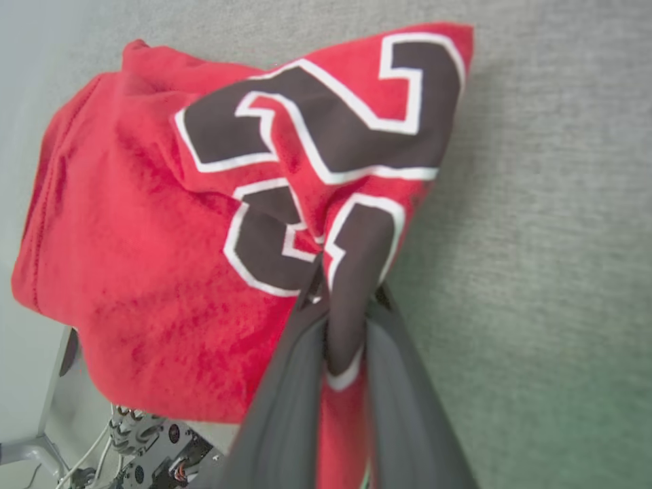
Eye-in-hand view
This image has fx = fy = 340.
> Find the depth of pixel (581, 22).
The depth is 0.088 metres.
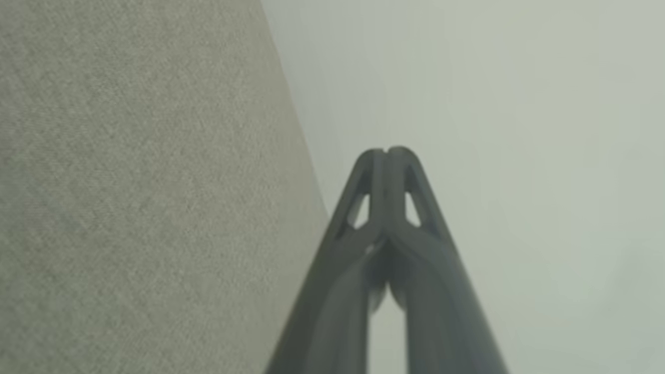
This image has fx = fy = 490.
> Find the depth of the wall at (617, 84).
The depth is 0.617 metres.
